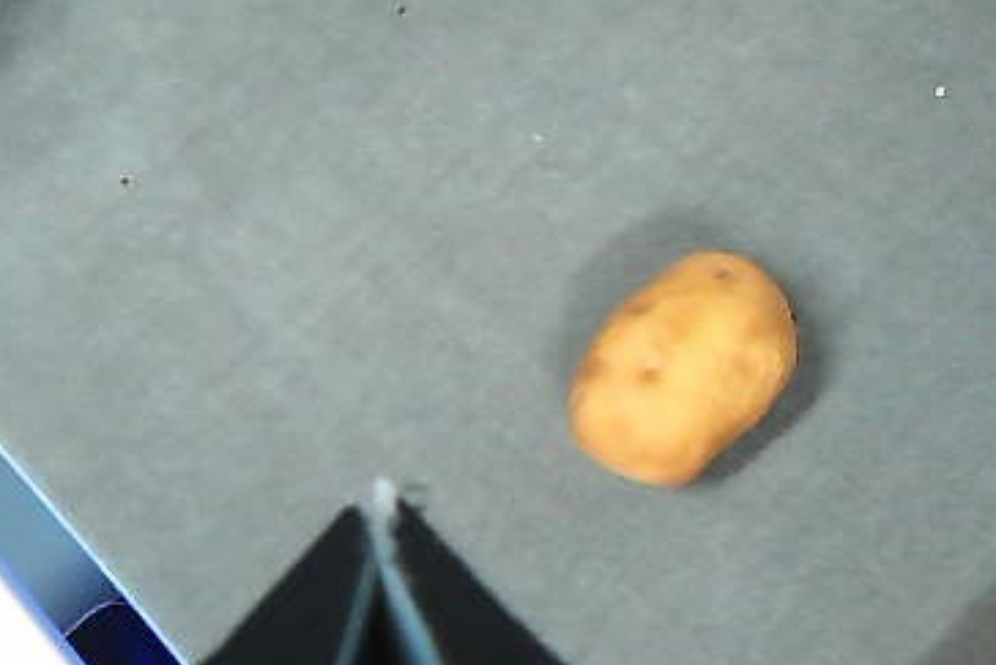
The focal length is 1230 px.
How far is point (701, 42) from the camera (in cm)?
52.4
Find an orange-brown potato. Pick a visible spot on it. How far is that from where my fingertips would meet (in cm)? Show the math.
Where the fingertips would meet: pixel (382, 534), depth ≈ 13.4 cm
Orange-brown potato: pixel (693, 357), depth ≈ 41.8 cm
Ahead = object depth - fingertip depth = 41.8 - 13.4 = 28.4 cm
Right of the fingertips ≈ 10.5 cm
Down from the fingertips ≈ -0.5 cm
Distance = √(ahead² + right² + down²) = √(28.4² + 10.5² + (-0.5)²) = 30.3 cm
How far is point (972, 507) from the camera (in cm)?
44.3
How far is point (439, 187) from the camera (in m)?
0.518
